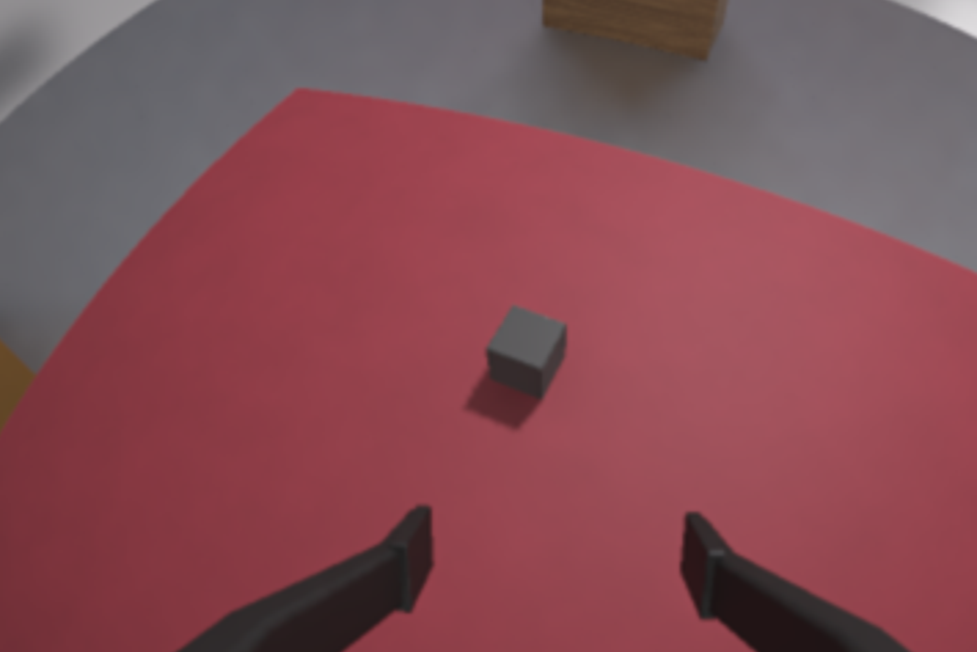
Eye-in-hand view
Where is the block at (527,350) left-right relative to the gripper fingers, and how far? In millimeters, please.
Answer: left: 17
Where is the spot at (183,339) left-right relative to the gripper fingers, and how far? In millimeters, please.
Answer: left: 259
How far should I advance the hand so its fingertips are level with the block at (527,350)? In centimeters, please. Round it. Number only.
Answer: 14
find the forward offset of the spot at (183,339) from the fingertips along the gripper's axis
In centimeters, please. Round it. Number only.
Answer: 18
